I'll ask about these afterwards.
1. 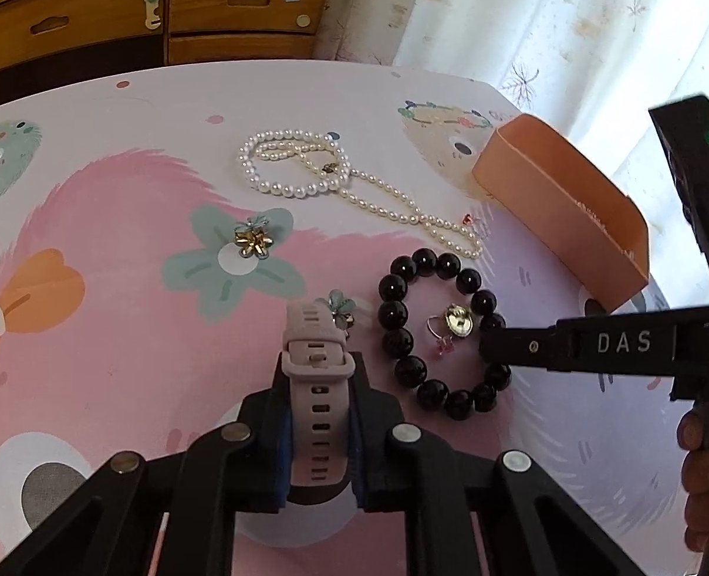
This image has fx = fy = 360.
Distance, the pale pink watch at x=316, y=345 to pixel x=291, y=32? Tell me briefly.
Straight line: 0.796 m.

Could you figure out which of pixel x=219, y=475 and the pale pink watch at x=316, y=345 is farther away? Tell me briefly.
The pale pink watch at x=316, y=345.

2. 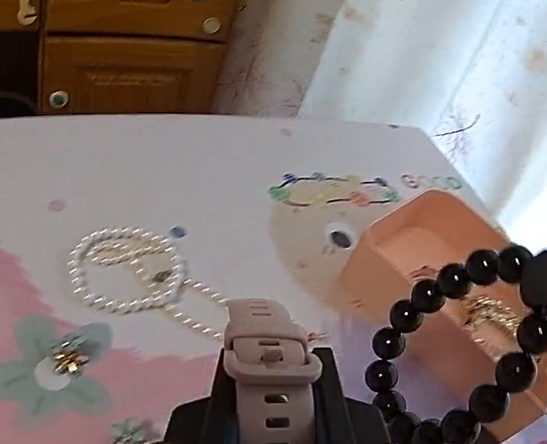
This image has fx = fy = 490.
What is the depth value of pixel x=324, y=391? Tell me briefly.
It's about 0.096 m away.

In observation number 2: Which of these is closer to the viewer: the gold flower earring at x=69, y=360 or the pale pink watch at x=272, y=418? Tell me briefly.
The pale pink watch is nearer.

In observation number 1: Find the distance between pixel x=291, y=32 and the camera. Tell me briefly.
Estimated at 0.641 m.

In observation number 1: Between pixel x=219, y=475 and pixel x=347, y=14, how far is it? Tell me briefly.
0.786 m

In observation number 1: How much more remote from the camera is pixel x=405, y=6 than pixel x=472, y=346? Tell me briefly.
0.246 m farther.

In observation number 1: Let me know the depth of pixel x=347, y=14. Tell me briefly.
Around 0.580 m.

